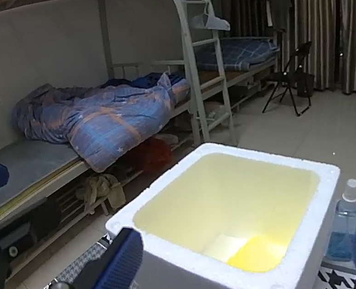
In this image, the depth of the blue spray bottle near (x=342, y=226) is roughly 0.3 metres.
In this image, the depth of the bunk bed near (x=49, y=156) is roughly 1.5 metres.
In this image, the depth of point (x=269, y=80) is roughly 3.2 metres.
In this image, the depth of point (x=226, y=18) is roughly 3.8 metres.
In this image, the depth of point (x=199, y=21) is roughly 2.0 metres.
